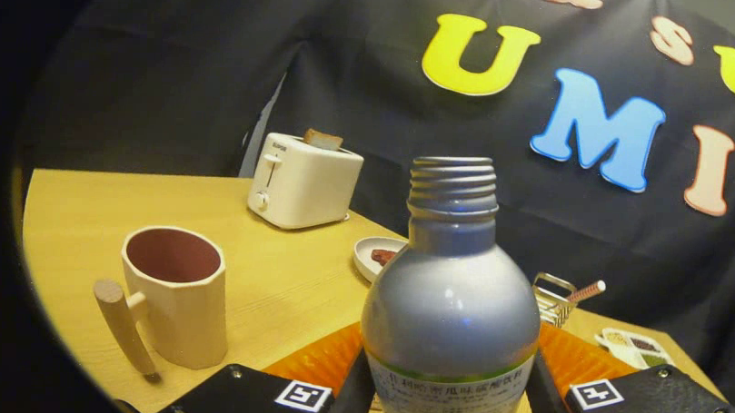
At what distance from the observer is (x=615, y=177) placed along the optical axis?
0.509m

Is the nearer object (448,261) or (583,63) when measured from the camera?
(448,261)

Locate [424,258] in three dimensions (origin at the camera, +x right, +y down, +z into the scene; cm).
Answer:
(1.8, 1.9, 9.1)

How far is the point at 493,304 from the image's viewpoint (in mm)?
78

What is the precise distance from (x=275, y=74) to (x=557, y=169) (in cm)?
99.0

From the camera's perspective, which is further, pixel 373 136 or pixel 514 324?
pixel 373 136

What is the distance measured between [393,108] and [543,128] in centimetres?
39.8

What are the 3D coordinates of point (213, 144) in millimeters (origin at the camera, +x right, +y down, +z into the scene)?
(-557, -236, 934)

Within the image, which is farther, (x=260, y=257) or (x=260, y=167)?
(x=260, y=167)

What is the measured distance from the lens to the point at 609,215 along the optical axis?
1.695 feet

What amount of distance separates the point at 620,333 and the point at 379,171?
0.713m

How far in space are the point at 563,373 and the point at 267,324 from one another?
273mm

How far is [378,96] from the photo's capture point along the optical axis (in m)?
0.793

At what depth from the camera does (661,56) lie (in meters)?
0.409

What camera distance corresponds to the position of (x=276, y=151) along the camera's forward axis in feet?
1.580

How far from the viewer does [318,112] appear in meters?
0.886

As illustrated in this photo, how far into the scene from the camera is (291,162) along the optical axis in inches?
18.57

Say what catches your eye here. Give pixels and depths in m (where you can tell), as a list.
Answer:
- orange coaster (319, 362): 0.101 m
- small white dish (382, 255)
- cream cup (174, 299)
- divided snack tray (633, 347): 0.293 m
- wooden table (283, 290): 0.348 m
- little metal rack (556, 298)
